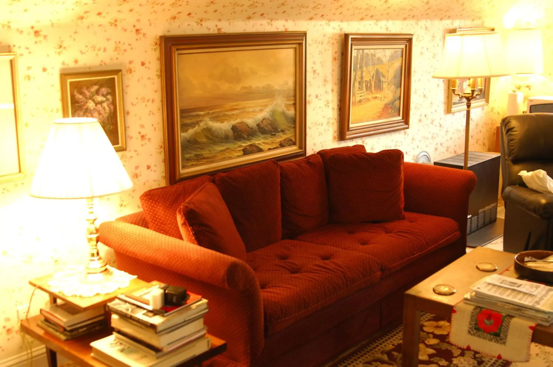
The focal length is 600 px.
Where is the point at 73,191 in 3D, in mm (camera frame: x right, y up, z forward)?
(-797, -31, 2369)

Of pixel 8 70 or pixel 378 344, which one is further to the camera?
pixel 378 344

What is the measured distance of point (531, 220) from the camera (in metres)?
4.03

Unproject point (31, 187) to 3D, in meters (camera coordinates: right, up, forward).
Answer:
(-0.99, -0.02, 2.44)

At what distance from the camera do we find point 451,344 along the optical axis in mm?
3062

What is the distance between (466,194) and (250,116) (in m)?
1.45

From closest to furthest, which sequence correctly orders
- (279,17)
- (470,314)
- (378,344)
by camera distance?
(470,314), (378,344), (279,17)

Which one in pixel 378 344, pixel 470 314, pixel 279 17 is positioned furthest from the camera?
pixel 279 17

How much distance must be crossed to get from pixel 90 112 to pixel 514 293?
6.82 feet

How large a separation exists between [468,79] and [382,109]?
72 centimetres

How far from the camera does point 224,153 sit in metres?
3.57

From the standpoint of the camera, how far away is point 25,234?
2.75m

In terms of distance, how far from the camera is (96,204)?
2998 millimetres

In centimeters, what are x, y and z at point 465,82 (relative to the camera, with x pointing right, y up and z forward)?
(175, 93, 559)

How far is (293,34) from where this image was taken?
12.7ft

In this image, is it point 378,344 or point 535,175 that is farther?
point 535,175

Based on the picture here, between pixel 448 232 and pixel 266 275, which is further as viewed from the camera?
pixel 448 232

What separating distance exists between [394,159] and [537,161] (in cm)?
122

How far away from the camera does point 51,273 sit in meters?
2.86

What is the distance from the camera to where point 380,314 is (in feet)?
10.6

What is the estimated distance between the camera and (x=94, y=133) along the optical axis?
2.46 metres

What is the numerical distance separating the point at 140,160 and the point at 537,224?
2.60 metres

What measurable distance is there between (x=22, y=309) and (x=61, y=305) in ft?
0.95
